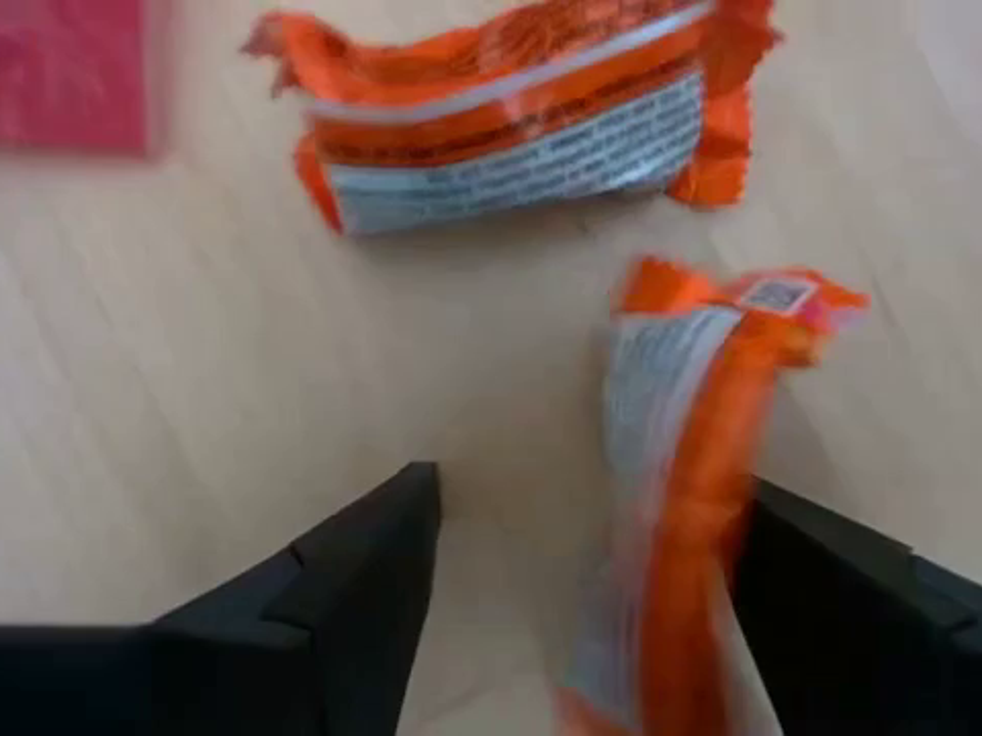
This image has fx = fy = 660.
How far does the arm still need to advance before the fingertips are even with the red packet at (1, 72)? 1.3 centimetres ahead.
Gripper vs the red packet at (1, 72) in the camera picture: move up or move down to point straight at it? Move up in the image.
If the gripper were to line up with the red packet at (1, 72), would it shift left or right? Looks like left.
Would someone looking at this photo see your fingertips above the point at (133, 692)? Yes.
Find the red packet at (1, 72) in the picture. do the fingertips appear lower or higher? The fingertips are lower in the picture.
